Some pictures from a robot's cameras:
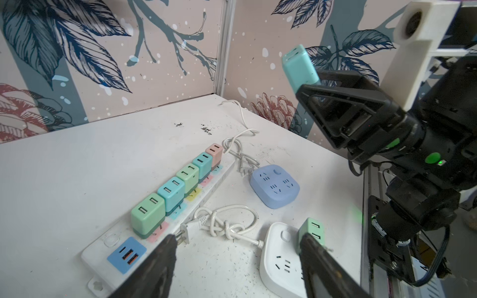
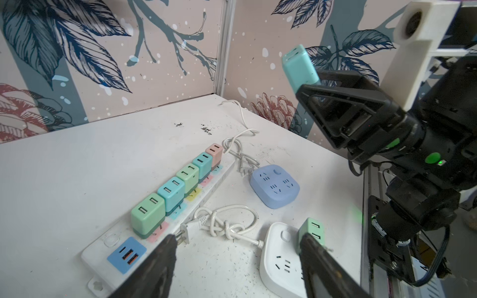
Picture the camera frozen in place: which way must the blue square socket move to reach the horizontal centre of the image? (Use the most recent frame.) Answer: right
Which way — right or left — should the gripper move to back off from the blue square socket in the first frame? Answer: right
